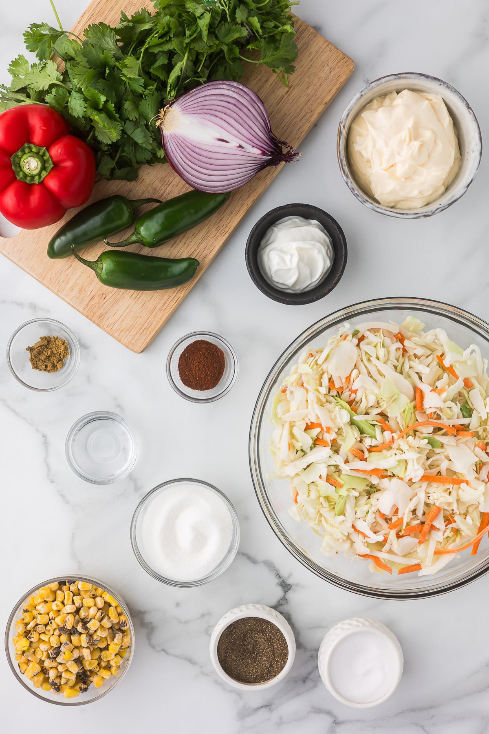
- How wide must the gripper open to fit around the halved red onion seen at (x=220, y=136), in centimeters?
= 8.4
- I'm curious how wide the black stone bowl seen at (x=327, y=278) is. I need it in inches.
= 3.1
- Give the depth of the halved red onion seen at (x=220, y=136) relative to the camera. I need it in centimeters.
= 55.7
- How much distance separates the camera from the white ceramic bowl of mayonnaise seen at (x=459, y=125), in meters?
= 0.549
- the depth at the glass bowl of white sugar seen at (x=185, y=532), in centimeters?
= 61.2
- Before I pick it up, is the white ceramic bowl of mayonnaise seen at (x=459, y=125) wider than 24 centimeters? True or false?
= false
